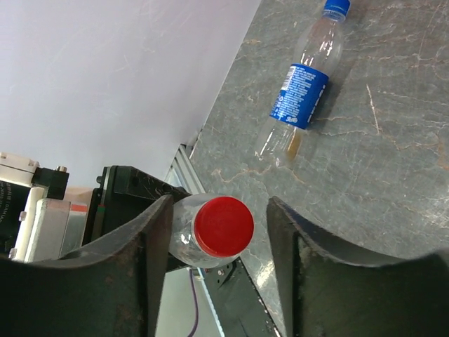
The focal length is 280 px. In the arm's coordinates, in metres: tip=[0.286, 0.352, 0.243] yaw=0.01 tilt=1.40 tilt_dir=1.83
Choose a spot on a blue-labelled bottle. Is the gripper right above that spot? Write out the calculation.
Blue-labelled bottle: pixel (298, 95)
Where the gripper would land: (409, 233)
Error right in the image ≈ -0.067 m
Error up in the image ≈ 0.185 m
Image right, in the arm's axes = (cos(yaw), sin(yaw)) = (cos(0.01), sin(0.01)) = (1.000, 0.010)
Image up, in the arm's axes = (-sin(yaw), cos(yaw)) = (-0.010, 1.000)
Move = error right × image right + error up × image up = -0.067 × (1.000, 0.010) + 0.185 × (-0.010, 1.000) = (-0.069, 0.184) m
New position = tip + move = (0.286, 0.352) + (-0.069, 0.184) = (0.217, 0.536) m
Length of the move = √((-0.069)² + 0.184²) = 0.197 m
Lined up (within 0.02 m)? 0.197 ≥ 0.02, so no
